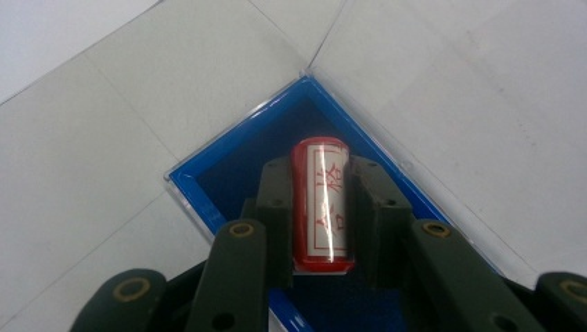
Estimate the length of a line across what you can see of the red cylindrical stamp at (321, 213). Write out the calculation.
Physical span: about 4.0 cm
Edges: (319, 137), (323, 271)
Span in the image = sqrt((323 - 319)^2 + (271 - 137)^2) = 134 px
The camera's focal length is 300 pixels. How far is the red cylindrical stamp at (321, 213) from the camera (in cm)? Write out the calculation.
Distance from the camera = focal length * physical span / span in the image = 300 * 4.0 / 134 = 9.0 cm
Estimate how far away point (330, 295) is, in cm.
12.5
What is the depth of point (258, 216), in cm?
7.5
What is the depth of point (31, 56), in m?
0.160
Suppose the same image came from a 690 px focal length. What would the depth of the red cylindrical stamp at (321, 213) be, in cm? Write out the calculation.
Distance from the camera = focal length * physical span / span in the image = 690 * 4.0 / 134 = 20.6 cm
